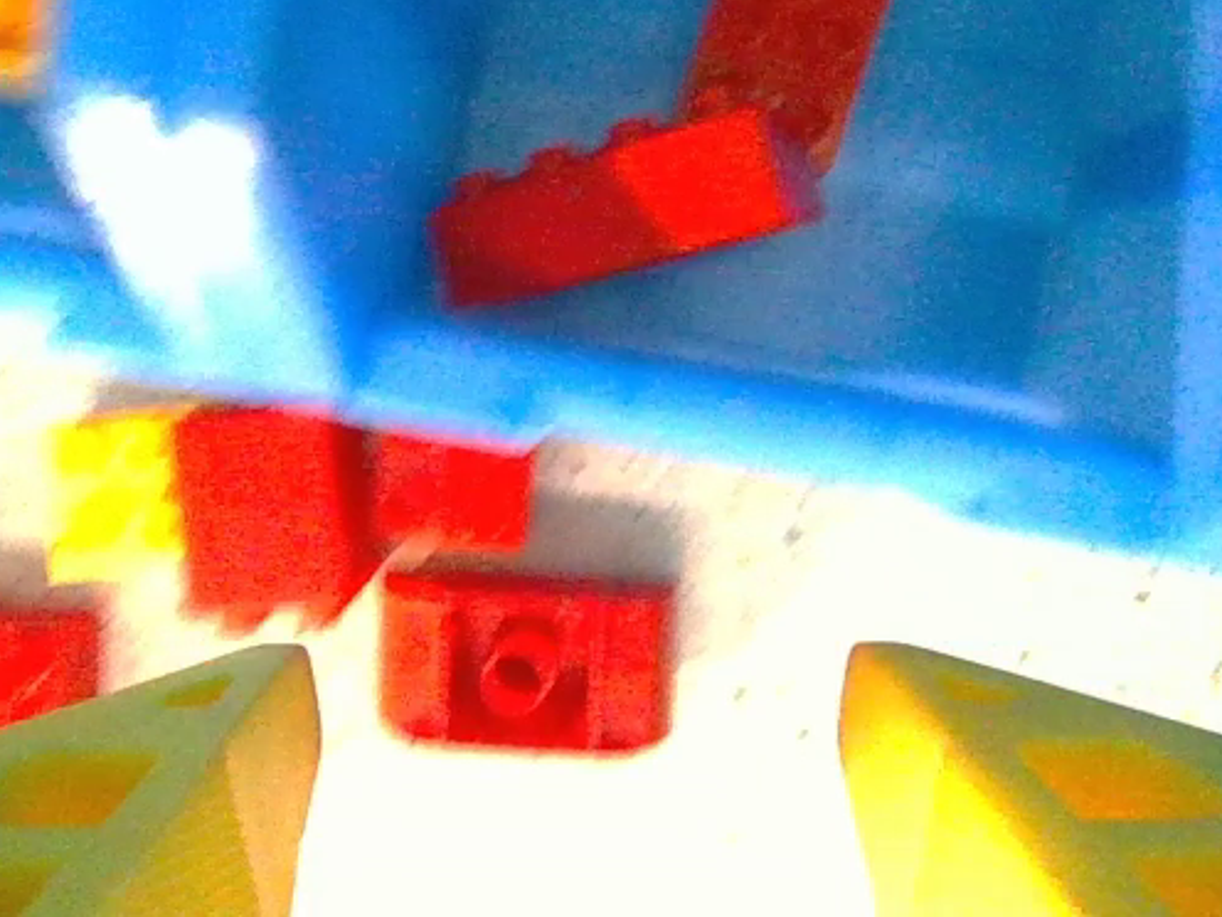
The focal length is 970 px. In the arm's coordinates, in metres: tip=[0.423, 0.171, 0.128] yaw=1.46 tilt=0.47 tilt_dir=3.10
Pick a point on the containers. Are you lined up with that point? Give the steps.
Containers: at (806, 412)
Where the gripper would land: (594, 501)
Gap right in the image ≈ 0.035 m
Gap up in the image ≈ 0.022 m
Image right, in the arm's axes = (cos(yaw), sin(yaw)) = (cos(1.46), sin(1.46)) = (0.111, 0.994)
Image up, in the arm's axes = (-sin(yaw), cos(yaw)) = (-0.994, 0.111)
Move = gap right × image right + gap up × image up = 0.035 × (0.111, 0.994) + 0.022 × (-0.994, 0.111) = (-0.018, 0.037) m
New position = tip + move = (0.423, 0.171) + (-0.018, 0.037) = (0.405, 0.208) m
Distance to move = √((-0.018)² + 0.037²) = 0.041 m
Lined up (within 0.02 m)? 0.041 ≥ 0.02, so no
